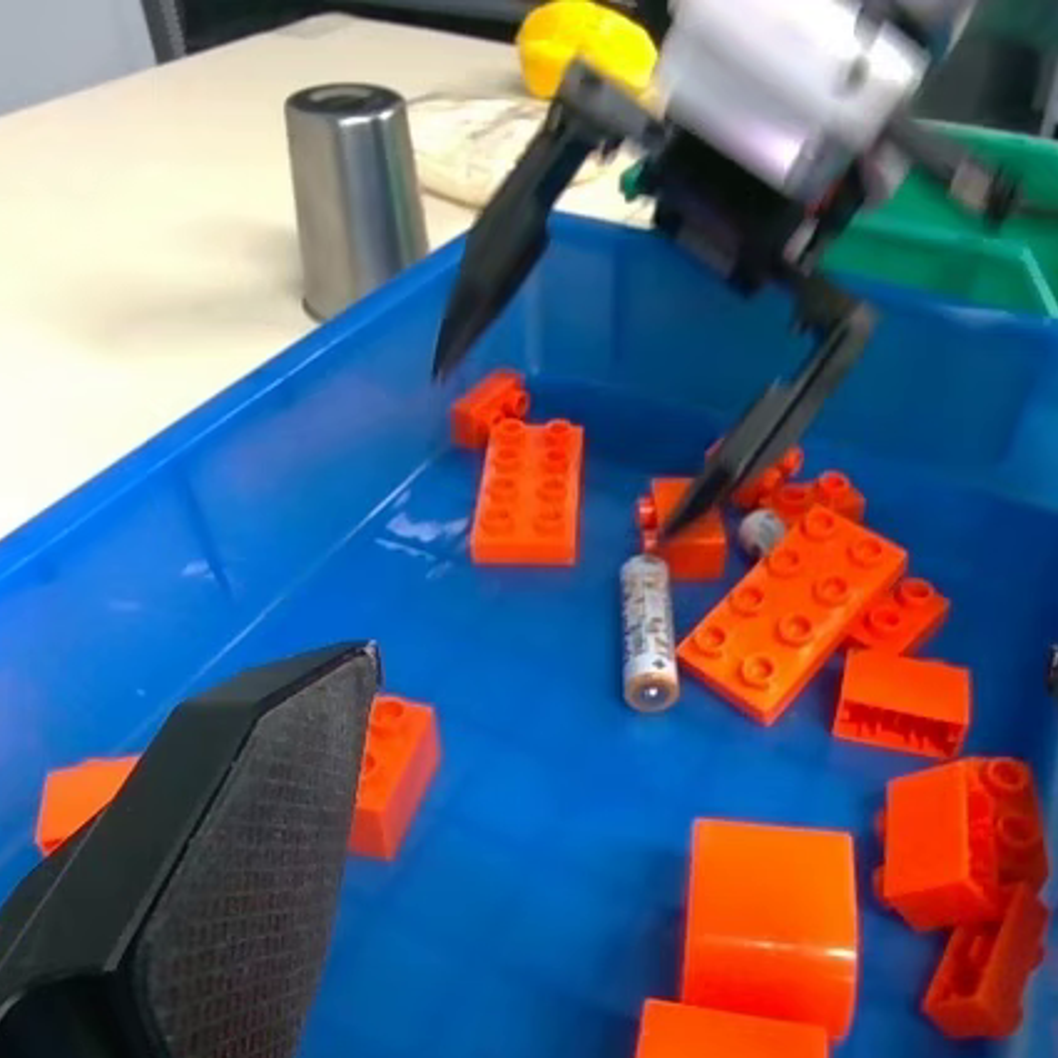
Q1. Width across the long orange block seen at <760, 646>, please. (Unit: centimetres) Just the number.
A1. 3.1

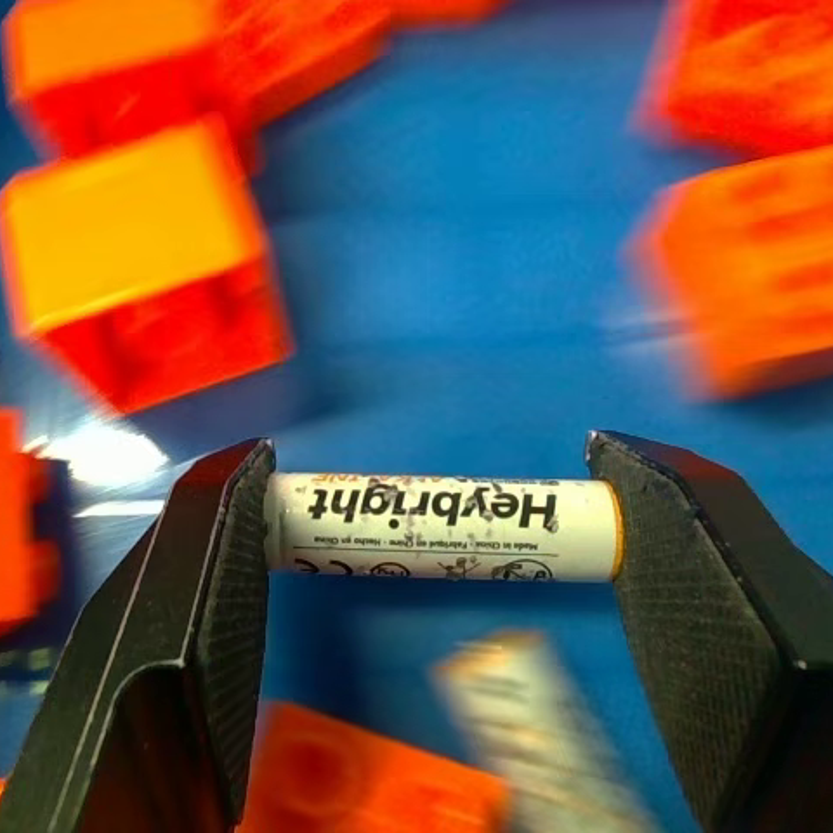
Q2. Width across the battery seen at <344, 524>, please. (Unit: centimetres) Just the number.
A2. 1.4

